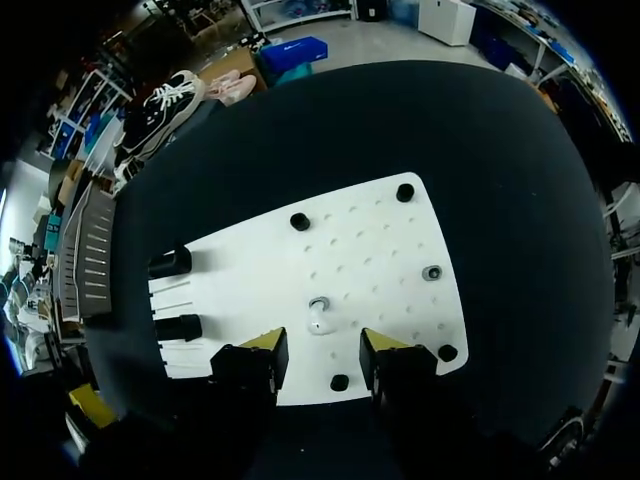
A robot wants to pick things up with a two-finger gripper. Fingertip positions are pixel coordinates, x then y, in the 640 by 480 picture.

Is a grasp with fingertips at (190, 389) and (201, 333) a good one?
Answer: No

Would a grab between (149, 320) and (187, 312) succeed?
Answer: No

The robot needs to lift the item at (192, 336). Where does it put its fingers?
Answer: [[179, 304], [188, 349]]

